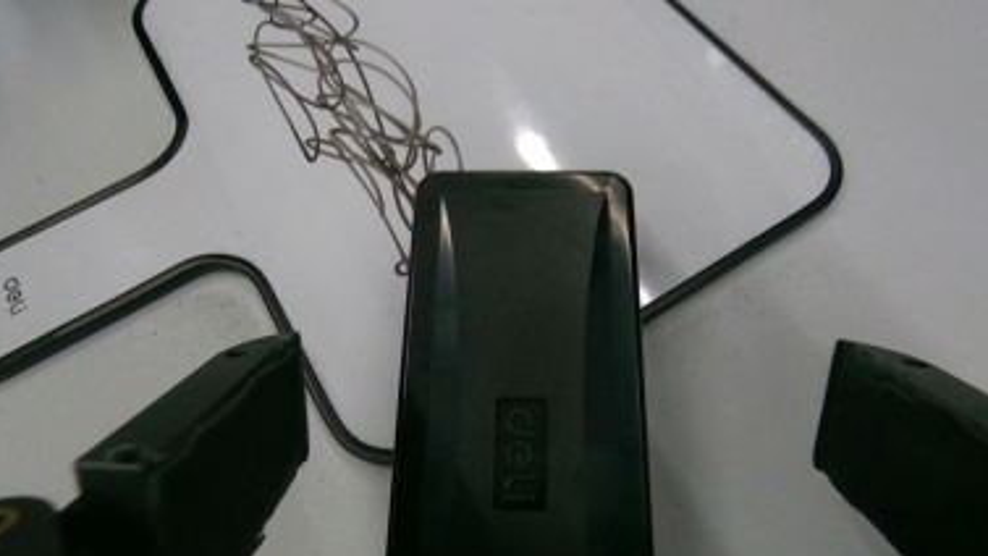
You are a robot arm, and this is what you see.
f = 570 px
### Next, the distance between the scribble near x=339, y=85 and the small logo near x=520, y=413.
0.133 metres

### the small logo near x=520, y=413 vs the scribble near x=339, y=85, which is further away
The scribble

